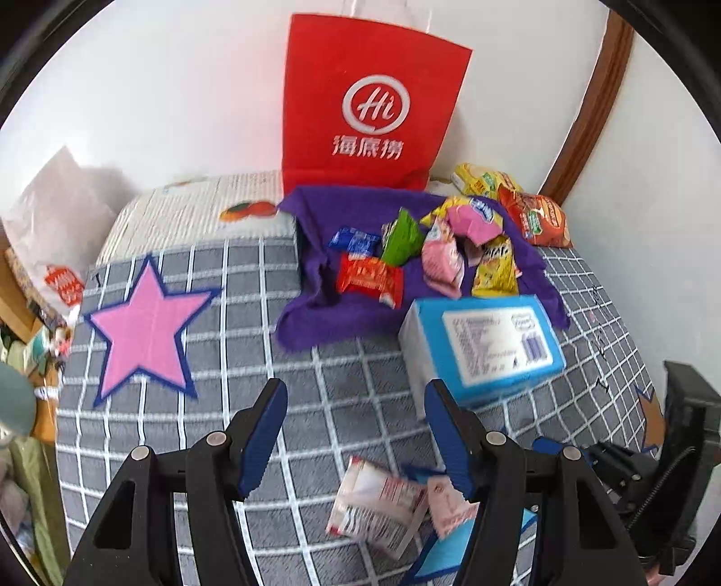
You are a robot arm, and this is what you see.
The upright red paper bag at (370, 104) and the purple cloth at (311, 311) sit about 26.2 cm from each other.
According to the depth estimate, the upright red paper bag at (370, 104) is 26.7 cm from the camera.
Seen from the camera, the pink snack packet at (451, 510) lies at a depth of 16.1 cm.
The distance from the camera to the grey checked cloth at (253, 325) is 25.1 cm.
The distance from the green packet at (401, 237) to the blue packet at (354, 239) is 5.2 cm.
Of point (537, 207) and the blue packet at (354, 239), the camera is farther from point (537, 207).
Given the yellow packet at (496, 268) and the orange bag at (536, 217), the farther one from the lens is the orange bag.
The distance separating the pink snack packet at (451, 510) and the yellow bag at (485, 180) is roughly 49.6 cm.
